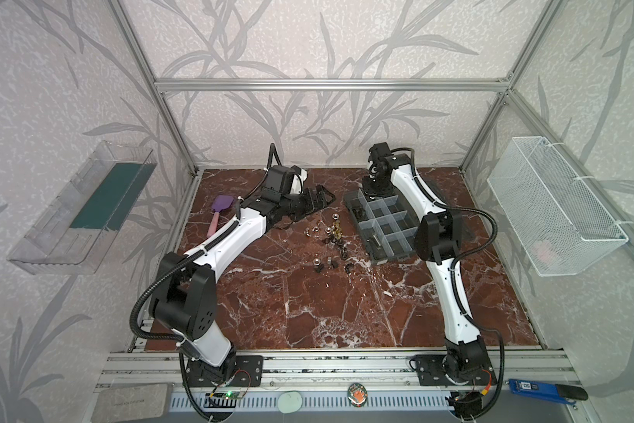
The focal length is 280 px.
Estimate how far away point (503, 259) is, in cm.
102.1
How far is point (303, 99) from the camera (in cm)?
103.8
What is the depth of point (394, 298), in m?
0.882
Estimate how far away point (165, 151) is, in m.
1.078
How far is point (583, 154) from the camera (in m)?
0.731
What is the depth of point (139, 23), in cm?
83.2
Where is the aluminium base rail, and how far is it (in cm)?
(265, 381), 74.3 cm
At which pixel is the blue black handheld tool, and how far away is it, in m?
(554, 392), 0.688 m
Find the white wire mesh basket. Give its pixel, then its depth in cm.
(557, 230), 78.7 cm
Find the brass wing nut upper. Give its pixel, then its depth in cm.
(338, 232), 102.4 cm
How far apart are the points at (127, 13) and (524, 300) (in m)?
1.489
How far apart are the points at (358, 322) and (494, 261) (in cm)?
51.8
